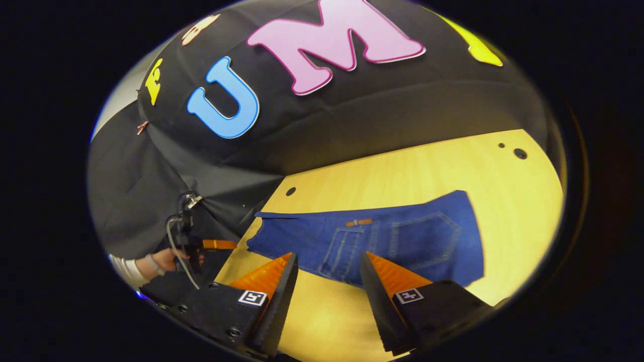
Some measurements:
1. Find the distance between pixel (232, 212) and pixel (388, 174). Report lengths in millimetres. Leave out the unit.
917
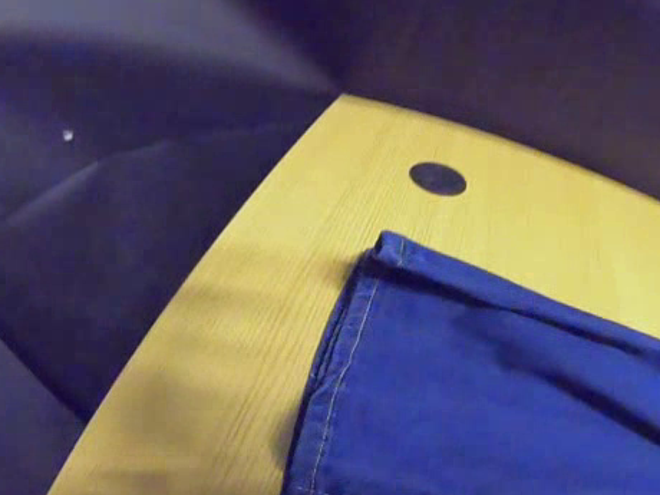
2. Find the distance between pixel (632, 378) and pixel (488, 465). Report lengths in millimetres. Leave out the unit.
136
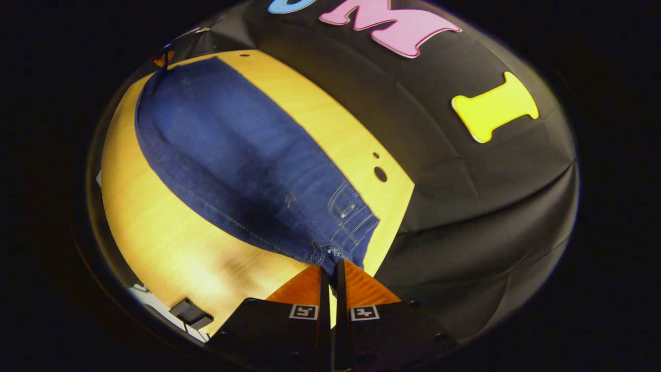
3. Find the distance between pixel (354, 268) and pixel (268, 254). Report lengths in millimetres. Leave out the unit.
158
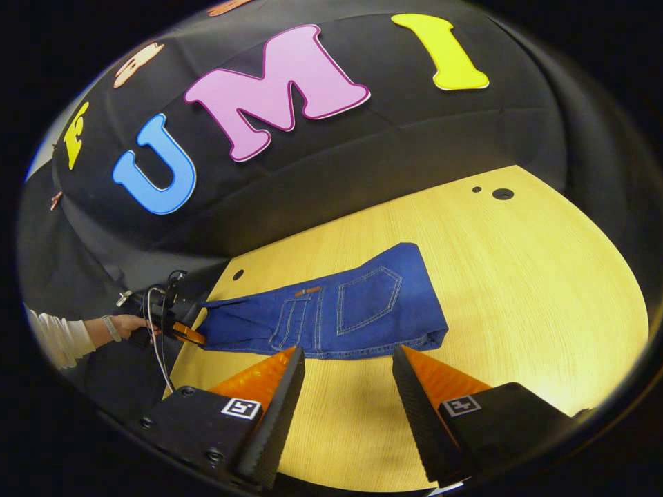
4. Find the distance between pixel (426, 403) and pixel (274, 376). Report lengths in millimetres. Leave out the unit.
84
